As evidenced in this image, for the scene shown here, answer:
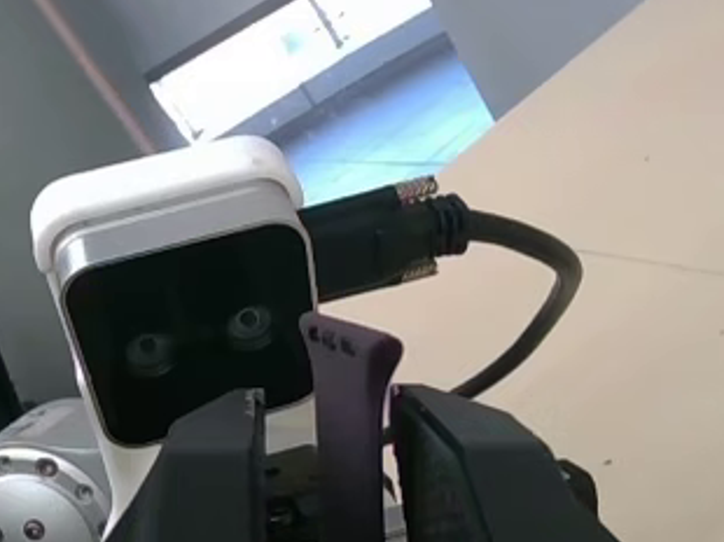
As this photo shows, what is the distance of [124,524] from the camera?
0.231ft

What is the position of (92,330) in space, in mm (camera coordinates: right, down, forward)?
(-45, 10, 149)

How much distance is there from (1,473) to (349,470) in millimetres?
171

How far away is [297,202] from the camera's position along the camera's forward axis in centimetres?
16.1

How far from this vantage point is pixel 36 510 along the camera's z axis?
23.0 centimetres

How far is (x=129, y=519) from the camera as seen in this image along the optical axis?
71 millimetres

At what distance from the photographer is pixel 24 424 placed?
0.821 feet

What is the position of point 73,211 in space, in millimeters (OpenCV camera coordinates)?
(-48, -10, 150)

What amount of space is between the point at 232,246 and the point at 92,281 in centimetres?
2.4

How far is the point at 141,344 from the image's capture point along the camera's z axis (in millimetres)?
152

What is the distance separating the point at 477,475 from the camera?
0.075 m

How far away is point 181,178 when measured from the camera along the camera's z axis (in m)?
0.153

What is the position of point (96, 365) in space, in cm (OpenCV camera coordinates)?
(-4.5, 1.6, 15.2)

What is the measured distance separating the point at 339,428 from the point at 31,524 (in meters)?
0.170

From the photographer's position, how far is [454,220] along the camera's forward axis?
18.5cm

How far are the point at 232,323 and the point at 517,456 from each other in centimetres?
8.6
